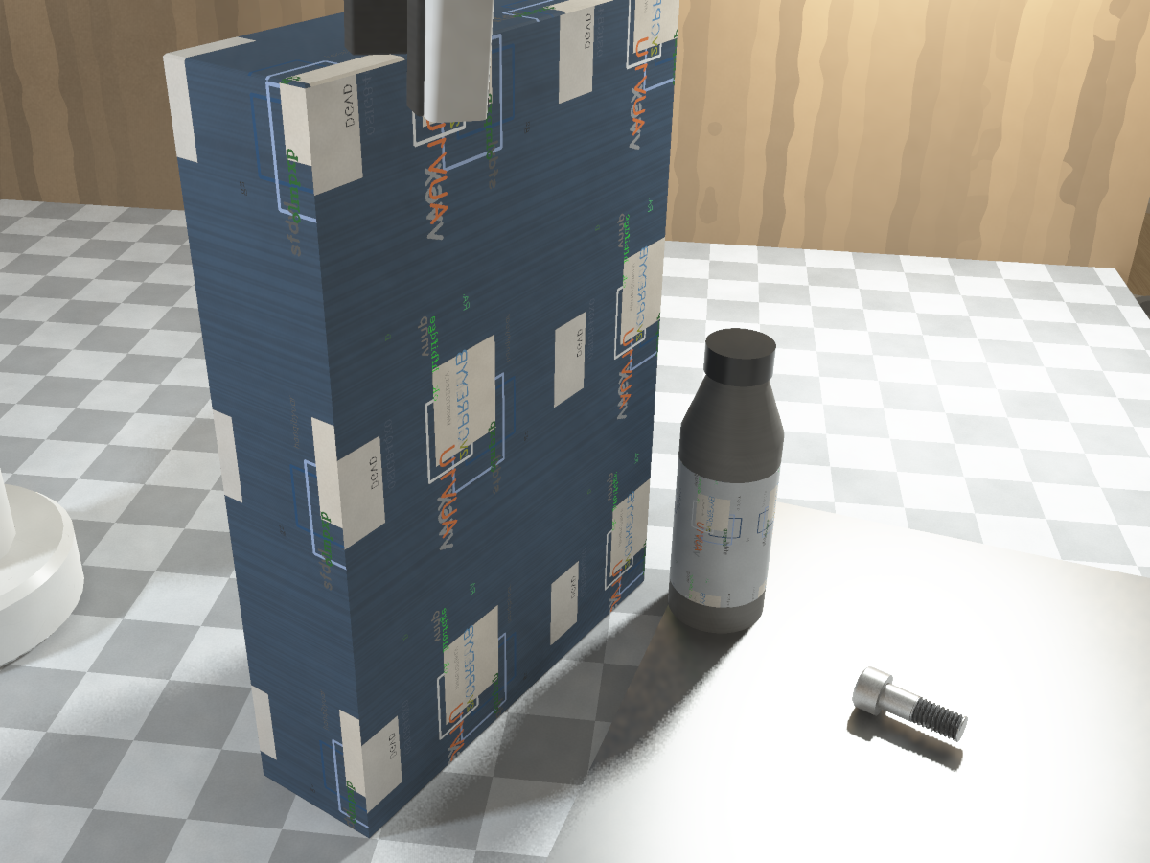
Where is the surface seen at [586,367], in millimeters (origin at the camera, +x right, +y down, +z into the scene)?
(4, -26, 504)

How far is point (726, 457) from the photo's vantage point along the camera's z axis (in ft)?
1.756

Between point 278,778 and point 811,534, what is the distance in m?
0.300

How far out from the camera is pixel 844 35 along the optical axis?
0.921 meters

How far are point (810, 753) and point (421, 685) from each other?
0.165 meters

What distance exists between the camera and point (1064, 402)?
0.790m

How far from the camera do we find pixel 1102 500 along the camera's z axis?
2.269 ft

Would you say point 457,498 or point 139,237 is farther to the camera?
point 139,237

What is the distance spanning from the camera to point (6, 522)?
1.863 feet

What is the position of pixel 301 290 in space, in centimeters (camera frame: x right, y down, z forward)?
(-8.0, -4.1, 36.6)

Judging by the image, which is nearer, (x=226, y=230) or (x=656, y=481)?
(x=226, y=230)

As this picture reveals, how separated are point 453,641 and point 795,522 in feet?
0.809

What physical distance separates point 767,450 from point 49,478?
400 millimetres

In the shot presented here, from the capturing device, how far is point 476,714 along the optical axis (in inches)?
20.26

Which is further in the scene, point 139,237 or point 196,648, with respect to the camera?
point 139,237

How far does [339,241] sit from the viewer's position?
1.185ft

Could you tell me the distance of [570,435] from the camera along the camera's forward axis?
510 millimetres

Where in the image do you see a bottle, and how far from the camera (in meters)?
[726,486], 0.542 meters

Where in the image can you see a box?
(425, 371)
